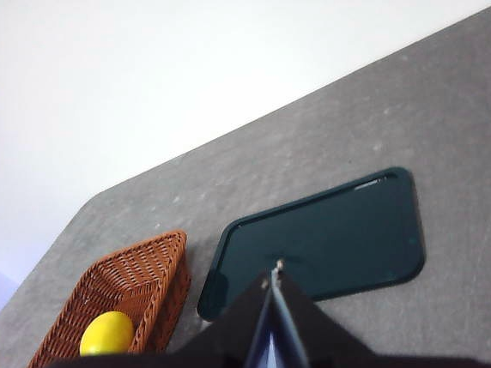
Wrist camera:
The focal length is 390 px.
Query: Please state the horizontal and vertical adjustment that aligns the gripper's axis with the lemon at [107, 333]. Give it in centimetres. Digits only. Count left and up as positive.
Result: 18.7, -22.4
Query: How far does the TCP still need to travel forward to reach the level of the lemon at [107, 333]? Give it in centimetres. Digits only.
Result: 25.6
